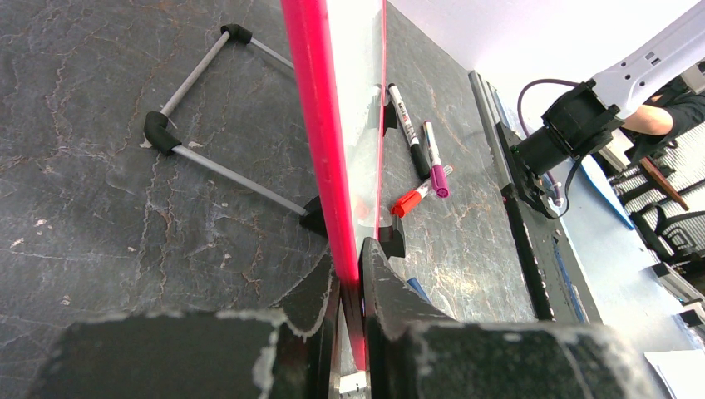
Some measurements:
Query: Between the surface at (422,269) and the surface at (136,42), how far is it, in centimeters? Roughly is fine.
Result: Approx. 25 cm
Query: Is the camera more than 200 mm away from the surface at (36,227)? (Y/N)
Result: N
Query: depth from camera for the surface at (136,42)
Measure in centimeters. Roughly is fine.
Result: Approx. 23 cm
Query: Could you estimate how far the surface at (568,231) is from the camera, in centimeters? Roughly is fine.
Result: Approx. 56 cm
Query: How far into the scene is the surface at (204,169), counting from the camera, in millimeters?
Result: Approx. 204 mm
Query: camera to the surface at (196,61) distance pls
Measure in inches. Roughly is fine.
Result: Approx. 10 in
